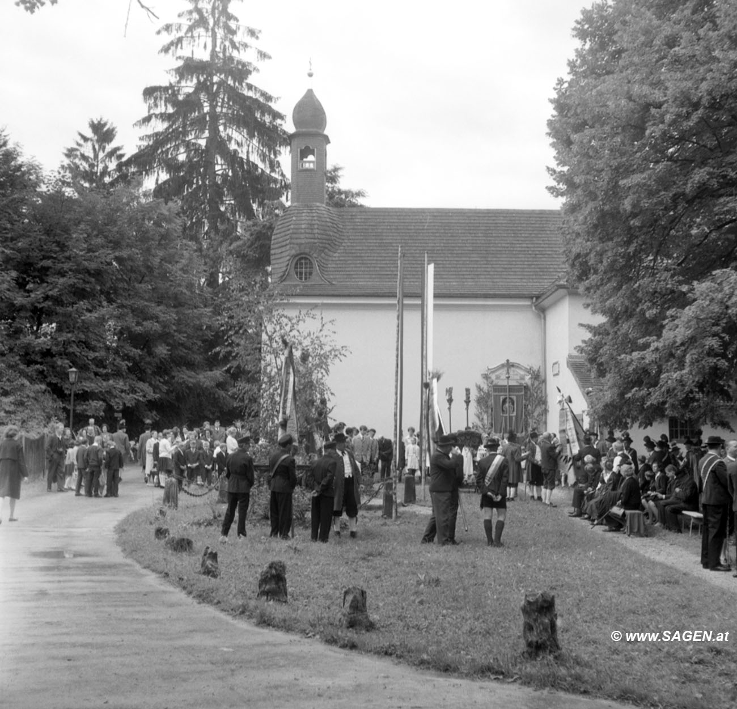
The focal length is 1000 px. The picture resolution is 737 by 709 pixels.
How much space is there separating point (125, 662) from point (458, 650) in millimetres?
2636

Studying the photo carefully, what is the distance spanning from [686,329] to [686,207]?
3.30m

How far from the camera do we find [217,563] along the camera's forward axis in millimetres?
12445

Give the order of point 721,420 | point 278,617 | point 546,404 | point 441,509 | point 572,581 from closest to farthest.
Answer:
point 278,617
point 572,581
point 441,509
point 721,420
point 546,404

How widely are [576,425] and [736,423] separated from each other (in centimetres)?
505

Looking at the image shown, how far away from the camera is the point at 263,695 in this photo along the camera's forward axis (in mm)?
6840

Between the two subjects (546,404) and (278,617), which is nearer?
(278,617)

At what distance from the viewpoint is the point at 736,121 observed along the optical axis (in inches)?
661

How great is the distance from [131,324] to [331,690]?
123ft

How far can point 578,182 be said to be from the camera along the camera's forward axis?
19.1 m

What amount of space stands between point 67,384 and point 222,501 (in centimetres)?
2057

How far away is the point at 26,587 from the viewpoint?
11.2m

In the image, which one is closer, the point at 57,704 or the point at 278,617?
the point at 57,704

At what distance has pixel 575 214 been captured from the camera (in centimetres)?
1998

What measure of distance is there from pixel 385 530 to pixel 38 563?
646cm

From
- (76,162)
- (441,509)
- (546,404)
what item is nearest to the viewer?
(441,509)

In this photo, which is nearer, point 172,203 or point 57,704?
point 57,704

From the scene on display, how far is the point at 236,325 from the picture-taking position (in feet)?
83.8

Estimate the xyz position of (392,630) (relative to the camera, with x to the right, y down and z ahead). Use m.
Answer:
(0.22, 2.48, 8.98)

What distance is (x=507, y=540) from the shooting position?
52.9 ft

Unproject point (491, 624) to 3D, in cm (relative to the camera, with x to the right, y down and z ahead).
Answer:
(114, 250, 925)

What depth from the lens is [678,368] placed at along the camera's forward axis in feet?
54.0

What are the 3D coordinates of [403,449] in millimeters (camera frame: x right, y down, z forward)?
(1041, 2826, 29859)
